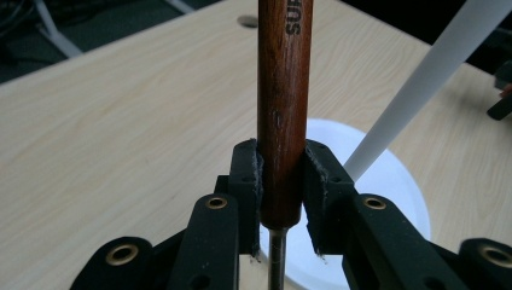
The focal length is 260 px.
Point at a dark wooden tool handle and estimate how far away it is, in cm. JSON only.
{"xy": [285, 15], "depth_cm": 7.8}
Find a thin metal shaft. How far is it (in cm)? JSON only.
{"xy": [278, 233], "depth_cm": 9.6}
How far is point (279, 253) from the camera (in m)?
0.10
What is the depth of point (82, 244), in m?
0.22
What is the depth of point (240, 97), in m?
0.37
